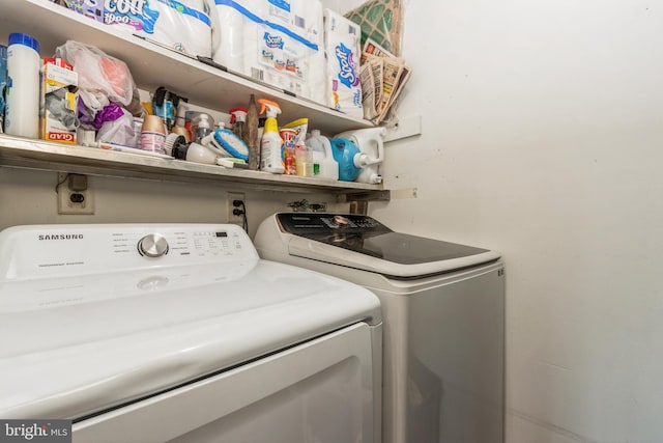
Estimate the camera's range to the glad box @ (58, 102). Use centimetres. No need to be exact. Number only.
Answer:
77
Need depth of the washer lid @ (374, 246) from the camera. Use centimetres. No need to be exact. Number only.
Answer:
103
i wonder if the cleaning supply @ (23, 86) is wider than 4 cm
Return a boolean.
Answer:
True
Of the two, the white plastic bag @ (98, 72) and the cleaning spray bottle @ (270, 140), which is closest to the camera?
Answer:
white plastic bag
Tell me if the glad box @ (58, 102) is wider than 10 cm. Return a boolean.
Answer:
False
Straight-line distance, the white plastic bag @ (98, 72) to the washer lid @ (374, 246) (centimetres)? No need to be exact. Number only.
Answer:
85
How long is it, the glad box @ (58, 102) (centimetres)? No need to be exact. Number only.
Answer:
18
Which of the paper towel package @ (342, 64) and the cleaning supply @ (23, 86) is at the front, depth-wise?
Answer:
cleaning supply
